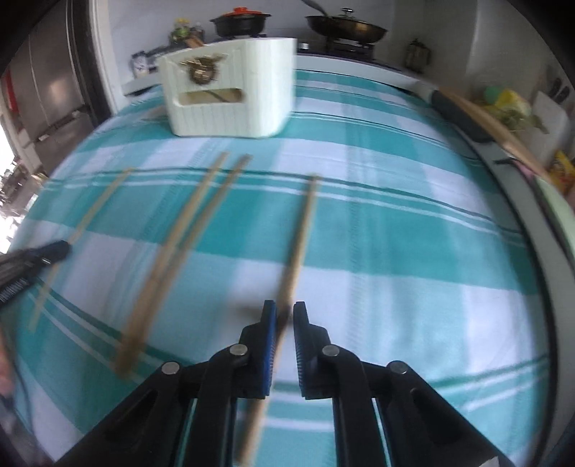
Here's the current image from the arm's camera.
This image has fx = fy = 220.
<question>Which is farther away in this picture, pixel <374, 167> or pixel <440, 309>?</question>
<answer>Probably pixel <374, 167>.</answer>
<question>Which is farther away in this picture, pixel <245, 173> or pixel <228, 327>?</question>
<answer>Probably pixel <245, 173>.</answer>
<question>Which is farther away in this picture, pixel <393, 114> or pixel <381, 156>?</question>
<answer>Probably pixel <393, 114>.</answer>
